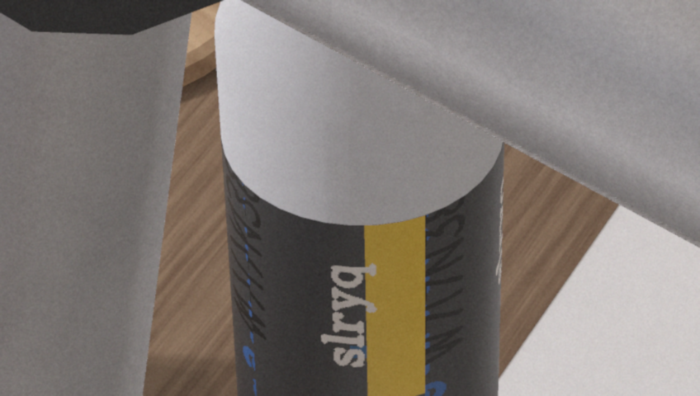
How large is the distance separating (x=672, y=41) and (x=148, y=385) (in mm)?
548

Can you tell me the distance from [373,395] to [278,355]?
2.8cm

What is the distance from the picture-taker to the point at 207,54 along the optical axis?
1.027m

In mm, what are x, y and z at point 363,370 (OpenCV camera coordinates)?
(4, 47, 799)

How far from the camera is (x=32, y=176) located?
0.486m

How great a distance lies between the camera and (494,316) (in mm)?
820

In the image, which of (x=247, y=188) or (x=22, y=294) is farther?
(x=247, y=188)

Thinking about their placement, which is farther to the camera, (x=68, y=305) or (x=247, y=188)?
(x=247, y=188)

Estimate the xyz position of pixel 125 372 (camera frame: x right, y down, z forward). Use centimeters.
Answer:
(-4.1, 3.2, 53.2)

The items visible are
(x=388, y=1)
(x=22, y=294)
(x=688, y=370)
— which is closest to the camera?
(x=388, y=1)

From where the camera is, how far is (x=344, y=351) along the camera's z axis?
2.607 feet

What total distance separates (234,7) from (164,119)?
10.02 inches

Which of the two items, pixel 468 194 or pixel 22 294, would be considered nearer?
pixel 22 294

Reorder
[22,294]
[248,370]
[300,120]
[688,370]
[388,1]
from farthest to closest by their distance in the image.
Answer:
[688,370], [248,370], [300,120], [22,294], [388,1]

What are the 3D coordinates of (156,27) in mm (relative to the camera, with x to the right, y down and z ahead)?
(-32, -28, 481)

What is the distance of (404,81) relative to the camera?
42.8cm

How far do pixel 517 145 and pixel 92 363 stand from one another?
0.123m

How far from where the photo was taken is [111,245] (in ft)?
1.657

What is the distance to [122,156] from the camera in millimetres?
493

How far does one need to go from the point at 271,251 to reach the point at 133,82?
0.299 meters

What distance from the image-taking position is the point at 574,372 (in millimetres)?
929

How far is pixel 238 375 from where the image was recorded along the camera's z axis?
841mm

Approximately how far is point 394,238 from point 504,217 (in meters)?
0.218
